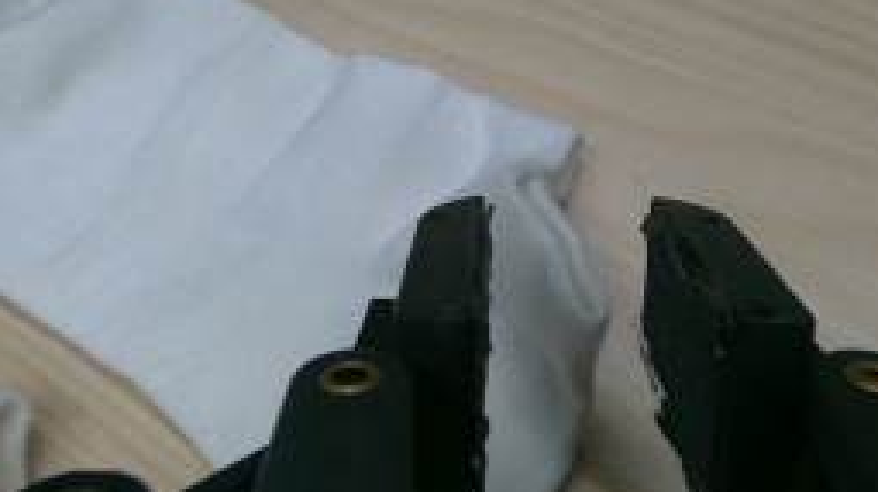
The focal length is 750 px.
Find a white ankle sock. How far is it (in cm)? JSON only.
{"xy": [177, 170], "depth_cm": 15.1}
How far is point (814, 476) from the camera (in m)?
0.068
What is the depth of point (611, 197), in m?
0.148
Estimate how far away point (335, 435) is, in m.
0.062
